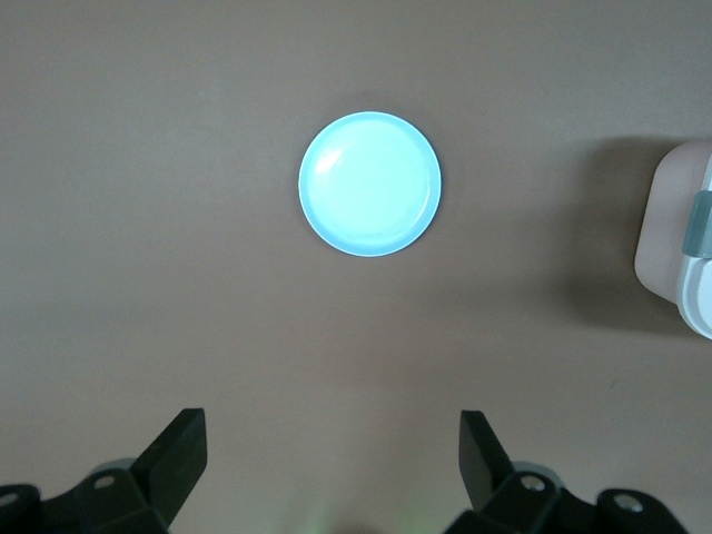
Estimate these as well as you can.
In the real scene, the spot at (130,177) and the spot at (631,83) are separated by 66.8 cm, point to point.
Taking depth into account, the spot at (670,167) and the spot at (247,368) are 61.8 cm apart.
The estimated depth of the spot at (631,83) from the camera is 53.5 cm.
